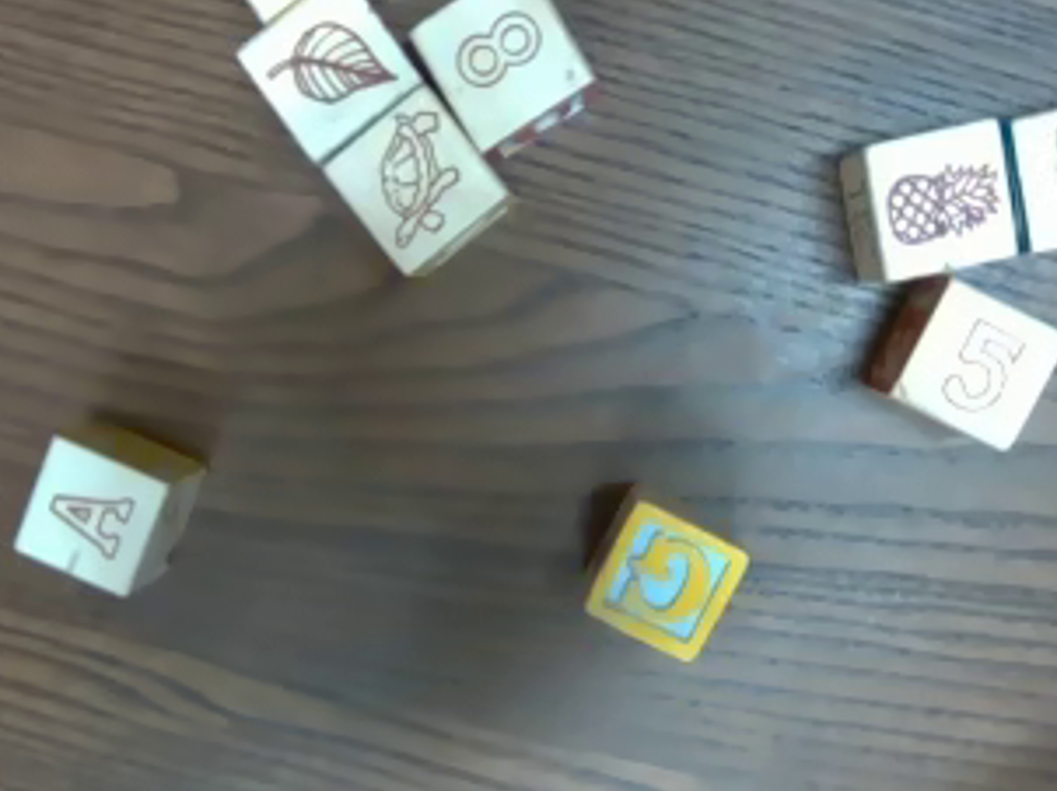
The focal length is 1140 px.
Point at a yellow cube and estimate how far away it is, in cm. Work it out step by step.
Location: (663, 575)
Opposite edges: (605, 551), (721, 609)
Apparent size = √((721 − 605)² + (609 − 551)²) = 130 px
True size ≈ 3.0 cm
Distance from the camera = focal length × true size / apparent size = 1140 × 3.0 / 130 = 26.3 cm
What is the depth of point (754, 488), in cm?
29.2
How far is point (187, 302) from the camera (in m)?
0.288
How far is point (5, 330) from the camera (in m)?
0.290
